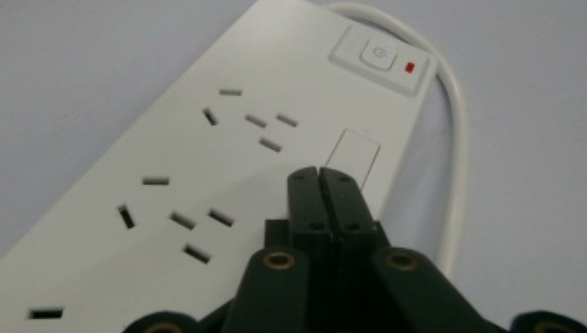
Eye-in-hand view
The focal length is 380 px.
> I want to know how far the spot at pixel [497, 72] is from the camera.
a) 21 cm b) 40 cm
a
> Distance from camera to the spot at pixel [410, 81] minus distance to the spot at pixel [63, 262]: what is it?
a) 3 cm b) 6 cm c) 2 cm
b
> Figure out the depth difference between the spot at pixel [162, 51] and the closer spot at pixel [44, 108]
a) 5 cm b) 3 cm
b
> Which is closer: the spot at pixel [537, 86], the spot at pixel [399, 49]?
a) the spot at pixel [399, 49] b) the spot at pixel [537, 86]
a
